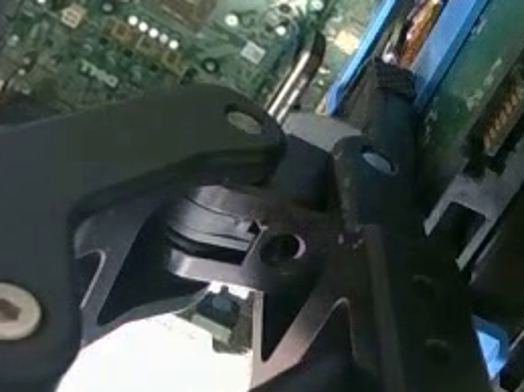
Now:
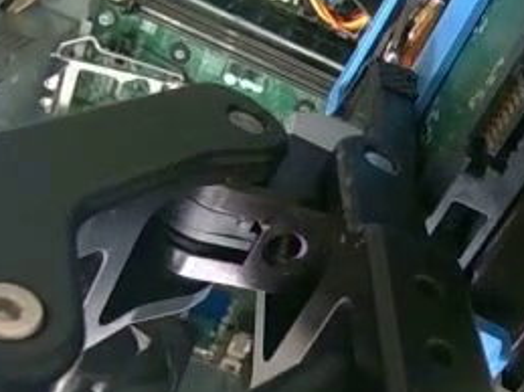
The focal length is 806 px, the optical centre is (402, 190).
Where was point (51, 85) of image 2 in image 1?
out of view
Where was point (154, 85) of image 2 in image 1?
out of view
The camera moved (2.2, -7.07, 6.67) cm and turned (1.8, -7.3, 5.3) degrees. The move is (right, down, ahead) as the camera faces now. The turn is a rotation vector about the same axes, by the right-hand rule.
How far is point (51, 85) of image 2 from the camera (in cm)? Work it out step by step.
Match in image 1: out of view, so can't triangulate
Estimated depth: about 42.7 cm
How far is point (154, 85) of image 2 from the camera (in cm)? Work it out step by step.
Match in image 1: out of view, so can't triangulate
Estimated depth: about 44.4 cm
